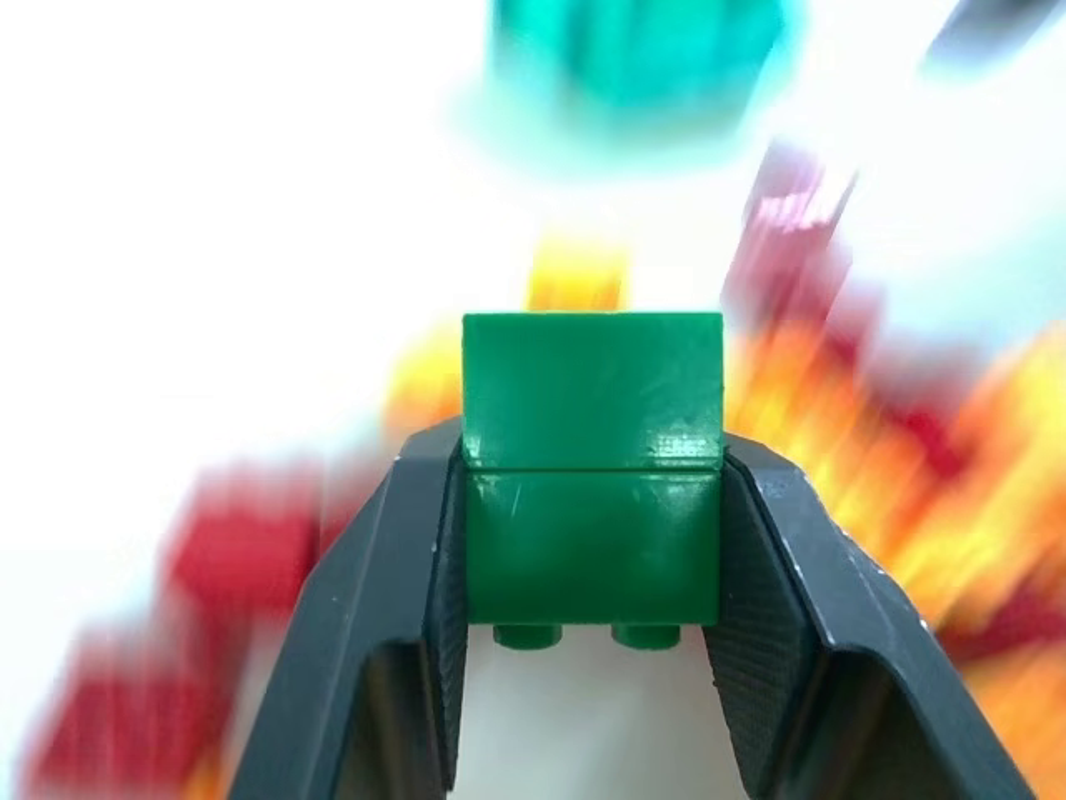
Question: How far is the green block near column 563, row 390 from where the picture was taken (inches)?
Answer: It's roughly 3.2 in from the lens.

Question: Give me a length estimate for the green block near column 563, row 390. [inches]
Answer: Somewhere around 1.3 in.

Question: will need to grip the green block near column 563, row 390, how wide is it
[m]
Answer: Approximately 0.019 m.

